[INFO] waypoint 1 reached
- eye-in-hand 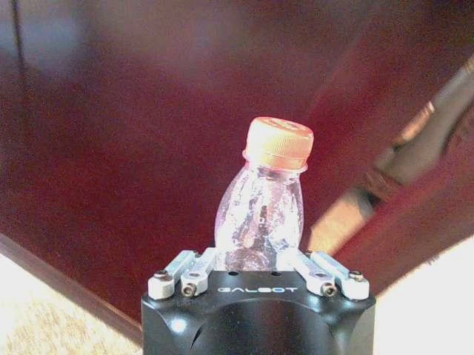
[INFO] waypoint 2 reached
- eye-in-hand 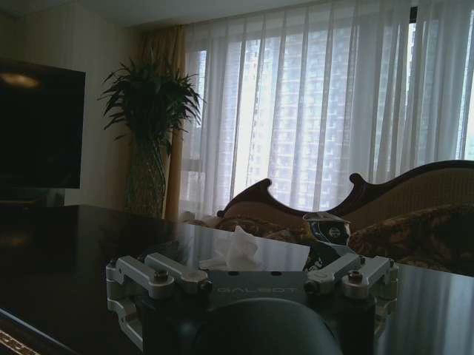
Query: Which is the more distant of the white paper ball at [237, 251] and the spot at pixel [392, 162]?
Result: The spot at pixel [392, 162].
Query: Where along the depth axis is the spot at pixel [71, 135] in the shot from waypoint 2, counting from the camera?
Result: 225.2 cm.
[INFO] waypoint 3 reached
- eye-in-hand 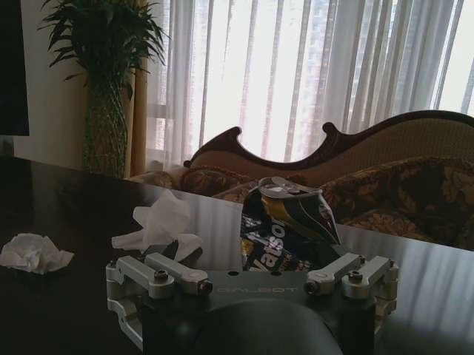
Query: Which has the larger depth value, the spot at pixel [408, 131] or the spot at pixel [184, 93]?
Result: The spot at pixel [184, 93].
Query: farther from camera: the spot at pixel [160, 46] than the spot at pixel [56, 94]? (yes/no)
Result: No.
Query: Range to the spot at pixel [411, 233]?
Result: 110.1 cm.
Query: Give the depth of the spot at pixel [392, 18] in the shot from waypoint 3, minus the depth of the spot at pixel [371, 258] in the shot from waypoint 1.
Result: 158.6 cm.
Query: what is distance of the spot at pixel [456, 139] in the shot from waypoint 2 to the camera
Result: 195.9 cm.
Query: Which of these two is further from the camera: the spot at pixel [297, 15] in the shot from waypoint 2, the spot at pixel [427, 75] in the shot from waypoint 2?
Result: The spot at pixel [297, 15] in the shot from waypoint 2.
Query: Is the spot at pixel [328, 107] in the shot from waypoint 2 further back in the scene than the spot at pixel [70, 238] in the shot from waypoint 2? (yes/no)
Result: Yes.
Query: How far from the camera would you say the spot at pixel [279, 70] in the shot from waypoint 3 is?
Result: 220.1 cm.
